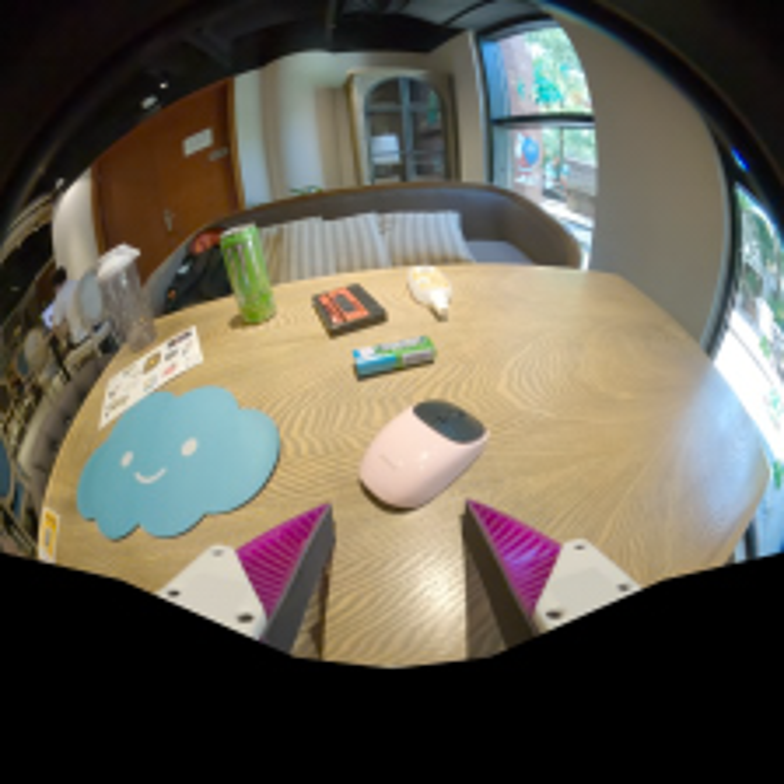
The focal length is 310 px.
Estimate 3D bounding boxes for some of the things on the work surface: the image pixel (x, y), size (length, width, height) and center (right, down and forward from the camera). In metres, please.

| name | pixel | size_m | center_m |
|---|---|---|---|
| pink computer mouse | [411, 460] | [0.094, 0.056, 0.034] | [0.024, 0.045, 0.218] |

